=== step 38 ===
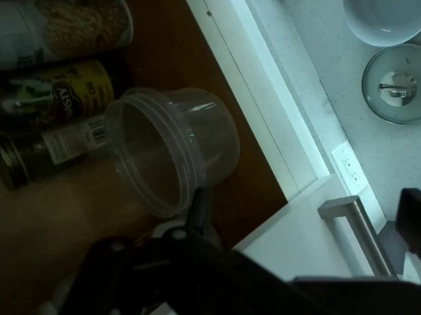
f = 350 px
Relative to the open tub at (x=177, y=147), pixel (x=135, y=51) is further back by 12.3 cm.
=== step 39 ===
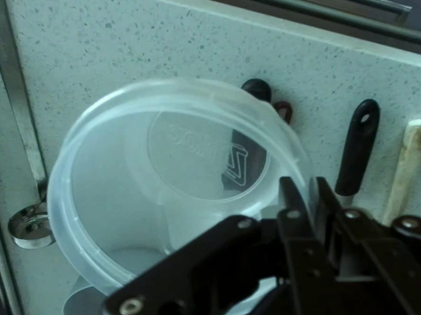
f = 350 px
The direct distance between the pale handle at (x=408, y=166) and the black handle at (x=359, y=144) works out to 6.7 cm.
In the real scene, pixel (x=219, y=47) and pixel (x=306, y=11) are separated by 11.1 cm, point to point.
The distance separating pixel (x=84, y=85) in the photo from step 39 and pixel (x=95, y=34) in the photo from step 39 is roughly 5.0 cm.
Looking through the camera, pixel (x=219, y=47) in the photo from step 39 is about 29.4 cm away.
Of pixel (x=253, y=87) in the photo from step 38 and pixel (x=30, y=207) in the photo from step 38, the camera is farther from pixel (x=30, y=207) in the photo from step 38.
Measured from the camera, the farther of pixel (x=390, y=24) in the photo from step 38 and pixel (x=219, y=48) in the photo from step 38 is pixel (x=390, y=24) in the photo from step 38.
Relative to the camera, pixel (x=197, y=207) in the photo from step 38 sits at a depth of 13.6 cm.
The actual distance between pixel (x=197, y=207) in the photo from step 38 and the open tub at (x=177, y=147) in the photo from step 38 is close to 12.5 cm.
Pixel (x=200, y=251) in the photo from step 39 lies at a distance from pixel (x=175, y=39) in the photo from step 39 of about 22.9 cm.
